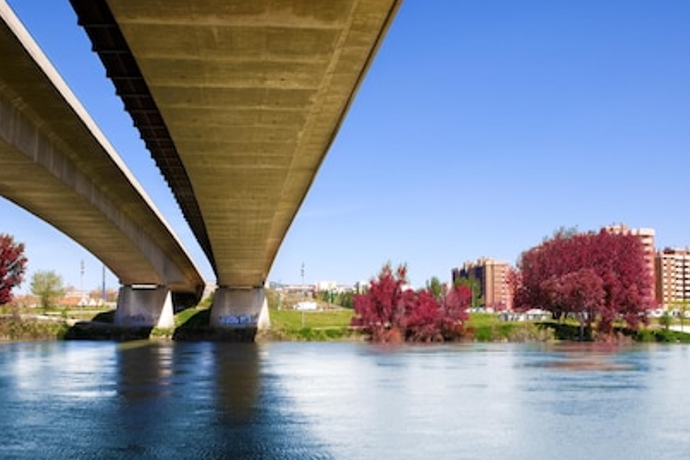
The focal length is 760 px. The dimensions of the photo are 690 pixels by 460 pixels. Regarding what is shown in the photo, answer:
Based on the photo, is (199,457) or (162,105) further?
(162,105)

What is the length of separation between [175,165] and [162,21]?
18.7m

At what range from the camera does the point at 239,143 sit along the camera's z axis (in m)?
24.6

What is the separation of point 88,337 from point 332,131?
53.2m

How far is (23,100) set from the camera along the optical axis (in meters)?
22.6

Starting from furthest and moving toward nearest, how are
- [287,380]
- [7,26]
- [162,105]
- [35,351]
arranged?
[35,351], [287,380], [162,105], [7,26]

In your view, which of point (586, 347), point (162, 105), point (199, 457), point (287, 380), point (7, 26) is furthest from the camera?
point (586, 347)

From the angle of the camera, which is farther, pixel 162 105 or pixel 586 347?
pixel 586 347

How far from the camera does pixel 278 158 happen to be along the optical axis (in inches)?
1058

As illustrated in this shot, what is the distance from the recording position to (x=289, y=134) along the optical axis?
77.3 feet

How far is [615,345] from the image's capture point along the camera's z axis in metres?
71.1

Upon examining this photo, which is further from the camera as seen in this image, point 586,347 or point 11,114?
point 586,347

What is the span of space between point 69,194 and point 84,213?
598 cm

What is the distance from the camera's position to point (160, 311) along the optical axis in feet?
236

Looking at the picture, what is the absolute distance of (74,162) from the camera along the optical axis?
104ft

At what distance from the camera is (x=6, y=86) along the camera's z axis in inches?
829

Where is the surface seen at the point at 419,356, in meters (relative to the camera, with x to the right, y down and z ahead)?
(4.71, 8.03, 48.37)

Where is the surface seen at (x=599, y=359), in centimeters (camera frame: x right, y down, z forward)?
(1535, 788, 4696)

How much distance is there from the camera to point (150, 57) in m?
16.9

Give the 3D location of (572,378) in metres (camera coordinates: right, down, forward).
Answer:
(9.36, 6.16, 31.95)

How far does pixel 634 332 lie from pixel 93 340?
5508cm

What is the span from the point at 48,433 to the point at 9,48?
9428 mm

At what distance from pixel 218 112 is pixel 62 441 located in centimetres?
1025
